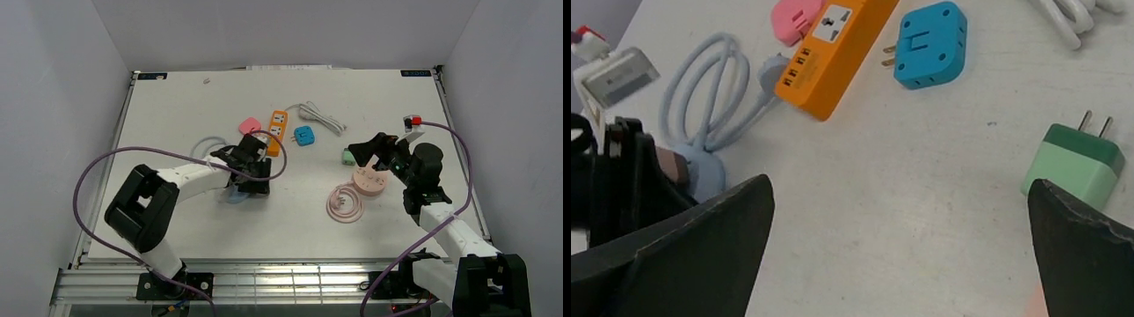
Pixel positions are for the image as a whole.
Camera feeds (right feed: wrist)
<question>How far to the side of the end effector does the green two-pronged plug at [1074, 167] lie in cm? Answer in JSON. Use signs: + is right.</question>
<answer>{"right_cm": 8.9}</answer>
<question>how far ahead of the gripper tips is the green two-pronged plug at [1074, 167] along its axis
In cm, please. Answer in JSON.</question>
<answer>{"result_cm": 6.7}</answer>
